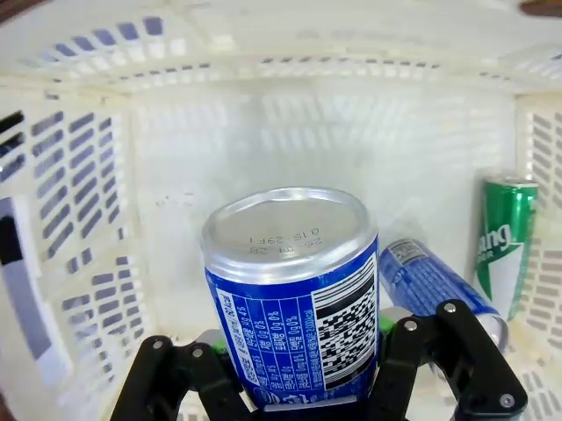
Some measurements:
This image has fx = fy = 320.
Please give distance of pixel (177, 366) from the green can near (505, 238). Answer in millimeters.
about 256 mm
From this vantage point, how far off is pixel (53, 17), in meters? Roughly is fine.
about 0.07 m
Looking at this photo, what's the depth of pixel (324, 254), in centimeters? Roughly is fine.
about 8 cm
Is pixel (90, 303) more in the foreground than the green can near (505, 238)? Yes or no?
yes
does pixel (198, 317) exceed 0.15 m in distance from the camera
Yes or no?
yes
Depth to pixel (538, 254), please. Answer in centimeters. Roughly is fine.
about 22 cm
